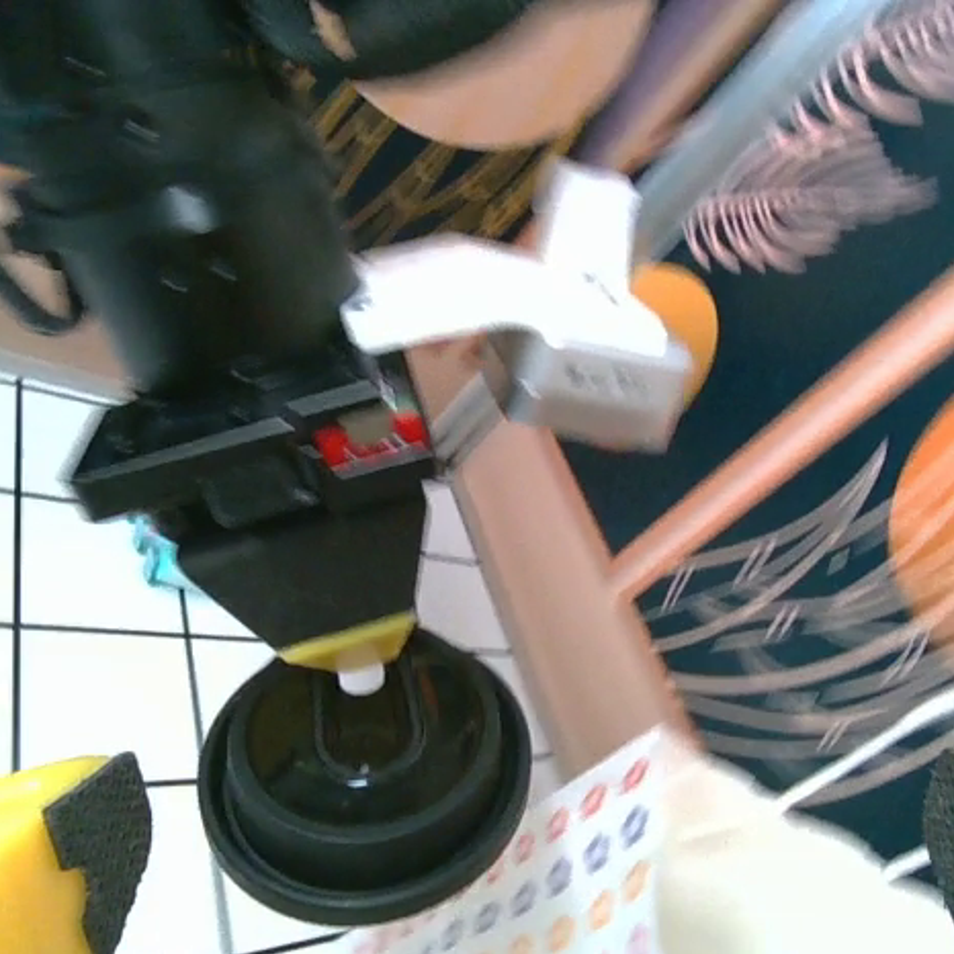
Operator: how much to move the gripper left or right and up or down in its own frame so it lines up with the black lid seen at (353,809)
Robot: Left 4.4 cm / down 8.7 cm.
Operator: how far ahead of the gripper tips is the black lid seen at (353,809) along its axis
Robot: 7.8 cm.
